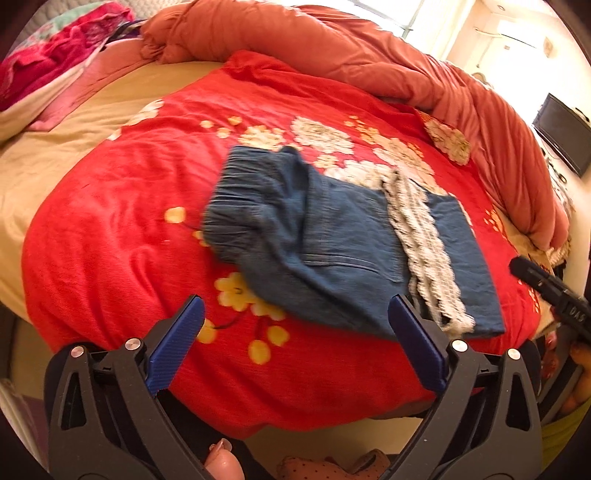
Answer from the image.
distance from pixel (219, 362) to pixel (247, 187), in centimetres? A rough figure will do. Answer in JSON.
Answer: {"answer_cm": 11}
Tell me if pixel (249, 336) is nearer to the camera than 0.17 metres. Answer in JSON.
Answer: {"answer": true}
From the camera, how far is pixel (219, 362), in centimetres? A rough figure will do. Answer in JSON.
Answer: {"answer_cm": 12}
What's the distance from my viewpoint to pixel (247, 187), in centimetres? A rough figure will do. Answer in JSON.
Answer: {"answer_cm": 15}
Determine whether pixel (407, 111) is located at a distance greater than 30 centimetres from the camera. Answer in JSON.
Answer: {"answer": true}
